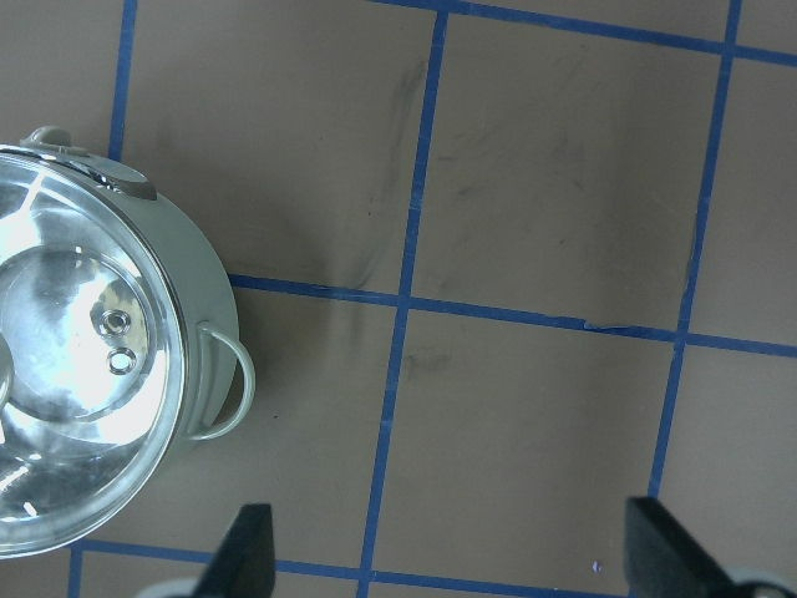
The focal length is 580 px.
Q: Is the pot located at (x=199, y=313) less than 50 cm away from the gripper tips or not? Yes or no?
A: yes
